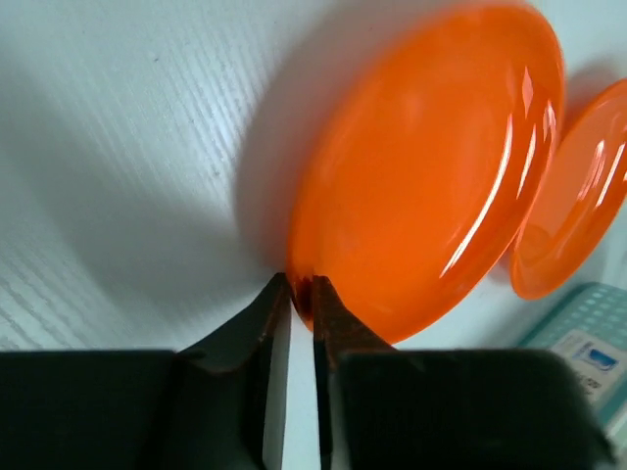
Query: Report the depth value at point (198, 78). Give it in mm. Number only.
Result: 104
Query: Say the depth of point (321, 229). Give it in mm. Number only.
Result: 148
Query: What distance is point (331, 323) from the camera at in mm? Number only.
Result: 94
